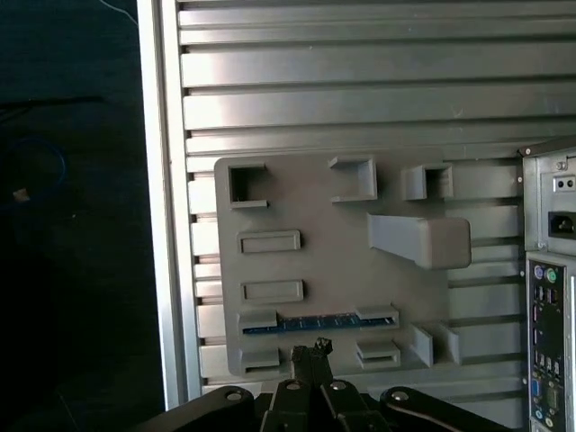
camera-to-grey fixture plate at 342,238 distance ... 338 mm
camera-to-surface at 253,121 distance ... 337 mm
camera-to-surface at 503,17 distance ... 342 mm
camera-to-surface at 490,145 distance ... 348 mm
